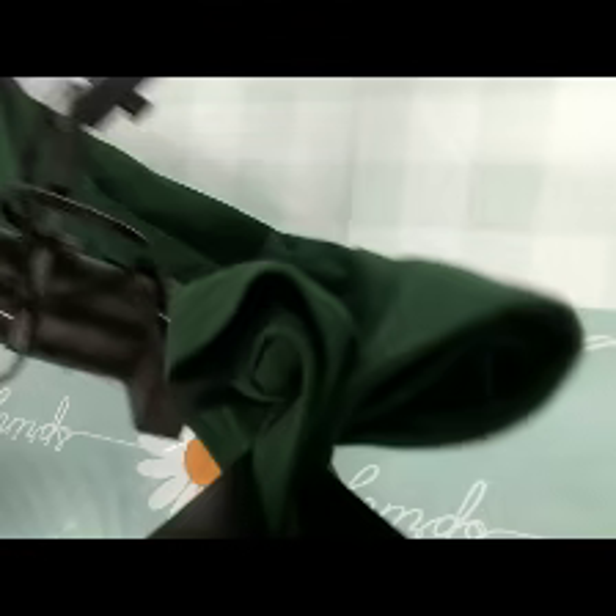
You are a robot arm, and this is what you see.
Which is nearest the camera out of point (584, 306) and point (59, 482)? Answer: point (584, 306)
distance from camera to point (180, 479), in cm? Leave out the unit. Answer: 47.3
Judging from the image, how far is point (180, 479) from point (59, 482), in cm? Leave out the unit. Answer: 11.7
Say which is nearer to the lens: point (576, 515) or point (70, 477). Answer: point (576, 515)
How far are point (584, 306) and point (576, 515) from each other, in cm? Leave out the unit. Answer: 11.9
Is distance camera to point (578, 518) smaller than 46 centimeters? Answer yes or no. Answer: yes
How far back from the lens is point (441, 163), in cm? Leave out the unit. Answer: 39.7
